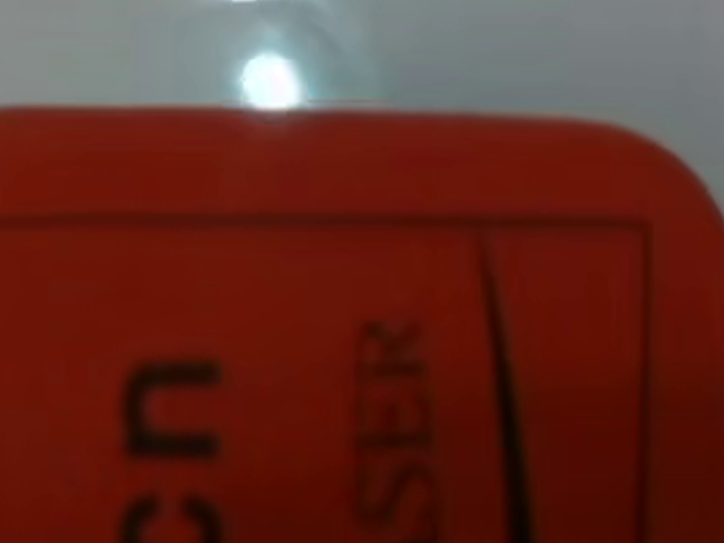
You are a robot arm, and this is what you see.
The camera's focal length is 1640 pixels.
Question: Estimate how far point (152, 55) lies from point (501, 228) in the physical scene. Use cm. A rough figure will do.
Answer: 8

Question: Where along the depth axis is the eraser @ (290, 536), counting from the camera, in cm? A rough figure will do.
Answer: 11

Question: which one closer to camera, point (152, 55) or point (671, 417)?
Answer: point (671, 417)

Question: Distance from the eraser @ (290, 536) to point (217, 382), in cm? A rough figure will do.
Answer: 1

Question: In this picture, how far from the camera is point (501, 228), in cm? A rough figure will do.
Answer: 11

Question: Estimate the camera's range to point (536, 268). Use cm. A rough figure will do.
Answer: 11

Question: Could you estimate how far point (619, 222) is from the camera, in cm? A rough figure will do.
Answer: 11

